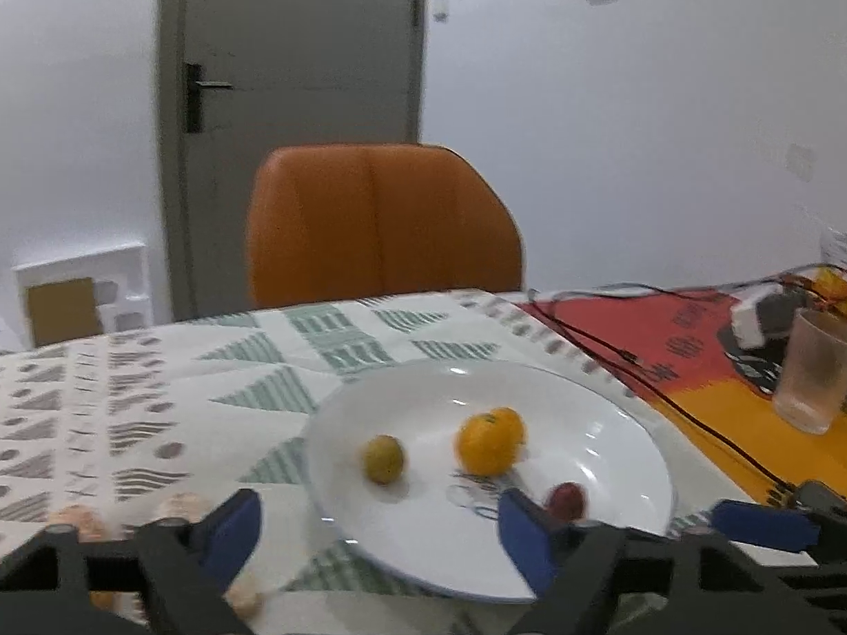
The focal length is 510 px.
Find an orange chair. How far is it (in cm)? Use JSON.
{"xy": [381, 224], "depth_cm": 80.1}
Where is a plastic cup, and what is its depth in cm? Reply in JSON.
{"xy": [819, 368], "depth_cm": 33.5}
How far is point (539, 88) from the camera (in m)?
1.073
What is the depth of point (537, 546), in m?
0.108
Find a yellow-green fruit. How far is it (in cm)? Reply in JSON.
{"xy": [384, 459], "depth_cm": 28.2}
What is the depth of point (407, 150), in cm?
81.9
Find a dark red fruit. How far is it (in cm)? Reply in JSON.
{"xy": [565, 501], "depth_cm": 25.6}
